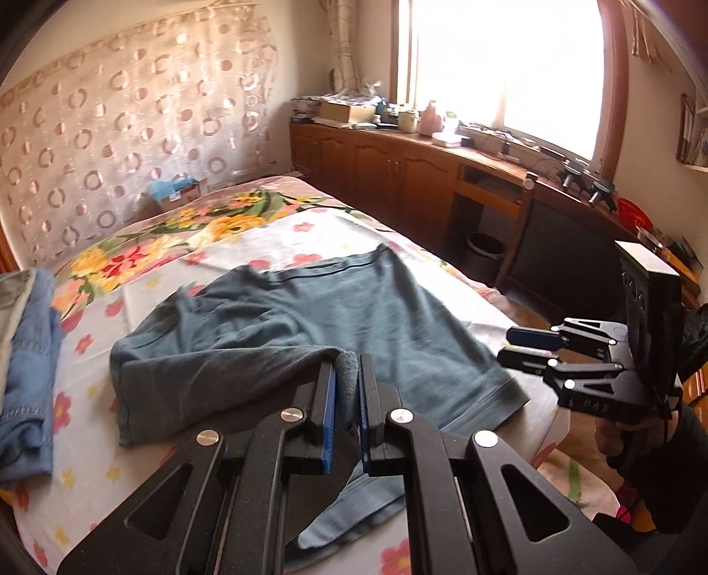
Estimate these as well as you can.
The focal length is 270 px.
I'm trying to figure out how much farther back the surface at (x=481, y=201) is than the surface at (x=567, y=310). Any idea?
(A) 1.54 metres (B) 0.45 metres (C) 2.84 metres (D) 0.84 metres
B
Depth of the surface at (x=445, y=201) from the viewer?
(A) 1.98 metres (B) 0.79 metres (C) 1.25 metres
C
need distance the surface at (x=214, y=156) to the surface at (x=479, y=110)
(A) 1.79 metres (B) 1.14 metres
A
Which object has the greater depth, the surface at (x=476, y=416) or the surface at (x=364, y=185)?
(A) the surface at (x=364, y=185) (B) the surface at (x=476, y=416)
A
How far away from the viewer does the surface at (x=214, y=156) sit?
(A) 1.60 metres (B) 0.73 metres
A
Is the separation between the surface at (x=479, y=110) and the camera under 3 metres?
(A) Yes (B) No
A
How long would a straight line from the surface at (x=481, y=201) to the surface at (x=445, y=201) be?
(A) 0.20 metres (B) 0.12 metres
A
